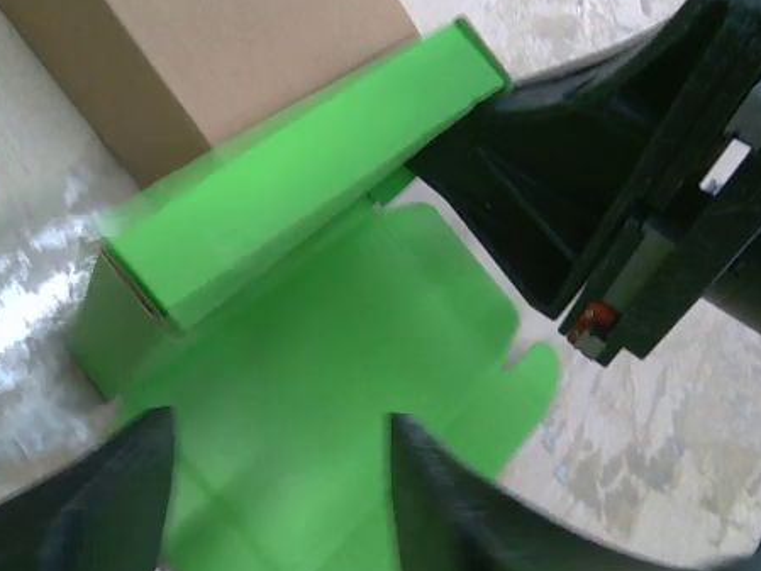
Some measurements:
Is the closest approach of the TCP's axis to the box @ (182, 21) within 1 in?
no
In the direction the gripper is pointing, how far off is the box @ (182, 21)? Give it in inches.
4
